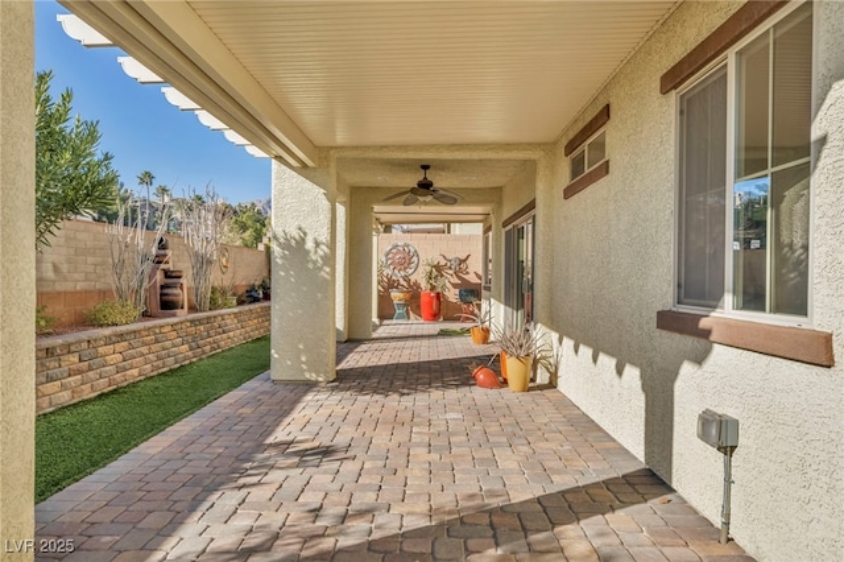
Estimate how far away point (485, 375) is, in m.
6.863
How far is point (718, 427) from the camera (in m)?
2.783
